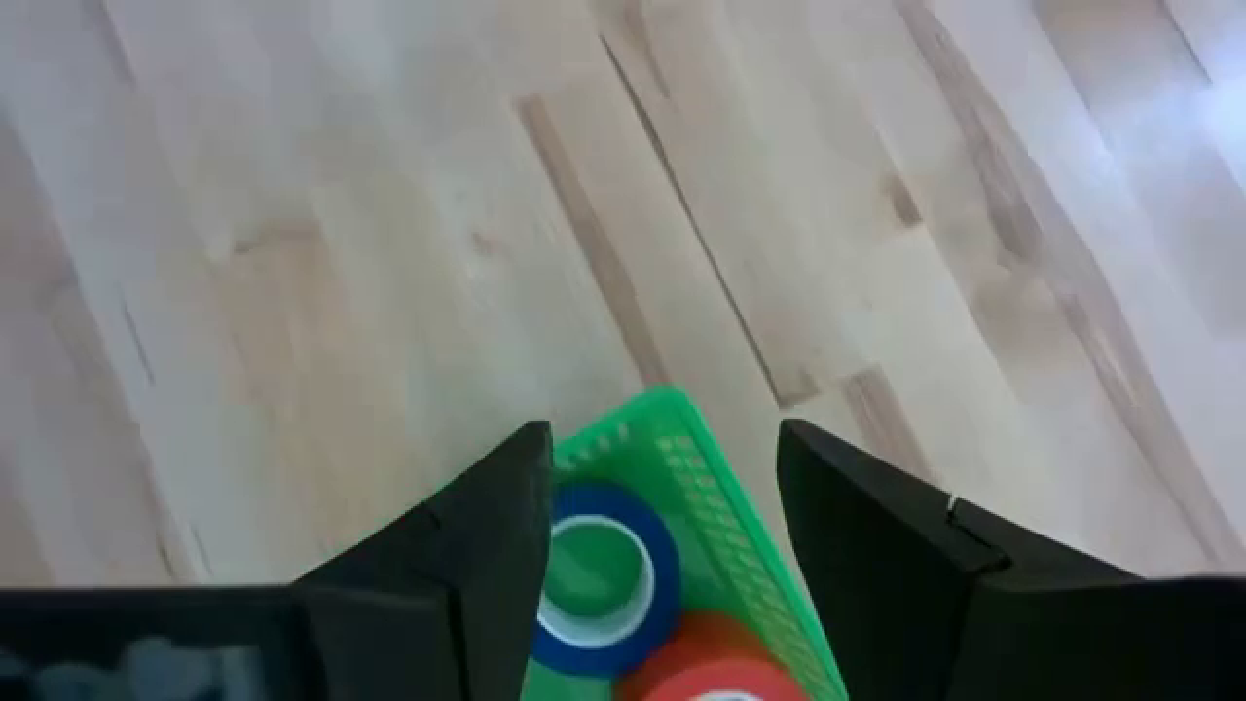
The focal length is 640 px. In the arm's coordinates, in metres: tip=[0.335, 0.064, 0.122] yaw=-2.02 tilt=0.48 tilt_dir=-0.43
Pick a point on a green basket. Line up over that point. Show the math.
Green basket: pixel (647, 448)
Going straight down, the gripper lands at: (652, 439)
Offset right in the picture ≈ -0.001 m
Offset up in the picture ≈ -0.004 m
Picture right, in the arm's axes = (cos(yaw), sin(yaw)) = (cos(-2.02), sin(-2.02)) = (-0.434, -0.901)
Picture up, in the arm's axes = (-sin(yaw), cos(yaw)) = (0.901, -0.434)
Move = offset right × picture right + offset up × picture up = -0.001 × (-0.434, -0.901) + (-0.004) × (0.901, -0.434) = (-0.003, 0.003) m
New position = tip + move = (0.335, 0.064) + (-0.003, 0.003) = (0.332, 0.067) m
Length of the move = √((-0.003)² + 0.003²) = 0.004 m
Lined up before moving (within 0.02 m)? 0.004 < 0.02, so yes
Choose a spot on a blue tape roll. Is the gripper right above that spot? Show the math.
Blue tape roll: pixel (586, 645)
Going straight down, the gripper lands at: (652, 439)
Offset right in the picture ≈ -0.022 m
Offset up in the picture ≈ -0.069 m
Picture right, in the arm's axes = (cos(yaw), sin(yaw)) = (cos(-2.02), sin(-2.02)) = (-0.434, -0.901)
Picture up, in the arm's axes = (-sin(yaw), cos(yaw)) = (0.901, -0.434)
Move = offset right × picture right + offset up × picture up = -0.022 × (-0.434, -0.901) + (-0.069) × (0.901, -0.434) = (-0.053, 0.050) m
New position = tip + move = (0.335, 0.064) + (-0.053, 0.050) = (0.282, 0.114) m
Length of the move = √((-0.053)² + 0.050²) = 0.073 m
Lined up (within 0.02 m)? 0.073 ≥ 0.02, so no
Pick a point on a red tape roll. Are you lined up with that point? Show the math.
Red tape roll: pixel (715, 661)
Going straight down, the gripper lands at: (652, 439)
Offset right in the picture ≈ 0.018 m
Offset up in the picture ≈ -0.067 m
Picture right, in the arm's axes = (cos(yaw), sin(yaw)) = (cos(-2.02), sin(-2.02)) = (-0.434, -0.901)
Picture up, in the arm's axes = (-sin(yaw), cos(yaw)) = (0.901, -0.434)
Move = offset right × picture right + offset up × picture up = 0.018 × (-0.434, -0.901) + (-0.067) × (0.901, -0.434) = (-0.068, 0.013) m
New position = tip + move = (0.335, 0.064) + (-0.068, 0.013) = (0.267, 0.077) m
Length of the move = √((-0.068)² + 0.013²) = 0.069 m
Lined up (within 0.02 m)? 0.069 ≥ 0.02, so no
